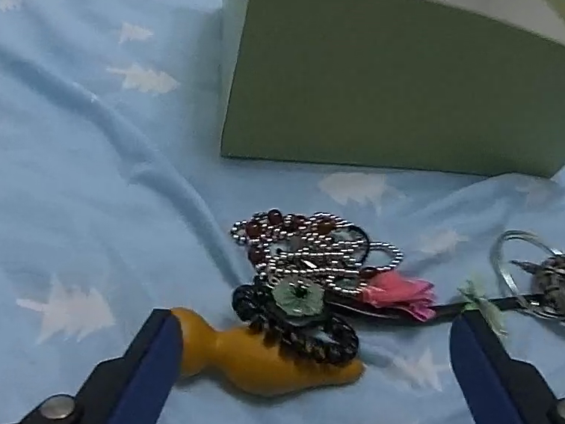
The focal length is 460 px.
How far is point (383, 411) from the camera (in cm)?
17.3
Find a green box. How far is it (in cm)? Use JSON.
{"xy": [385, 36], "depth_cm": 19.5}
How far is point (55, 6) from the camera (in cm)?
29.4
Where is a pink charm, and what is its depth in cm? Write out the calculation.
Pixel: (388, 289)
Edge pixels: (366, 283), (433, 303)
Size in the image = √((433 - 366)² + (303 - 283)²) = 70 px
True size ≈ 3.2 cm
Distance = focal length × true size / size in the image = 460 × 3.2 / 70 = 21.0 cm
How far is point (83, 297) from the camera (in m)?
0.173
